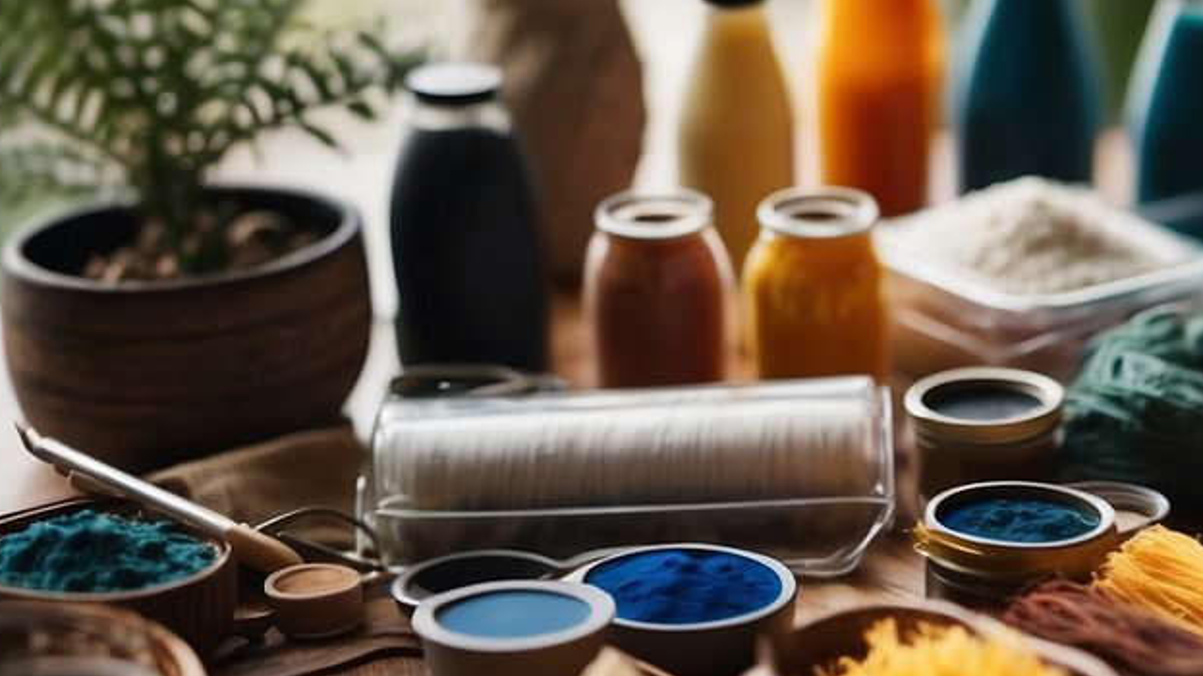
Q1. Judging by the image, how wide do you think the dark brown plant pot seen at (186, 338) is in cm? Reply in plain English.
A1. Maybe 15 cm.

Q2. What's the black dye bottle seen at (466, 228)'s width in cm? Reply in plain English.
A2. Something like 6 cm.

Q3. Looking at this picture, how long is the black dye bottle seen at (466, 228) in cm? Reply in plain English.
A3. Roughly 13 cm.

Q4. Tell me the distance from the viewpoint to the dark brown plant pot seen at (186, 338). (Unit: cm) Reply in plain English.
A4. Close to 153 cm.

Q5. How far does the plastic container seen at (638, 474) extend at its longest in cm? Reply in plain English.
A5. close to 21 cm

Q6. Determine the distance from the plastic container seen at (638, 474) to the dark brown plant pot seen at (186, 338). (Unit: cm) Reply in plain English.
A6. The distance is about 20 cm.

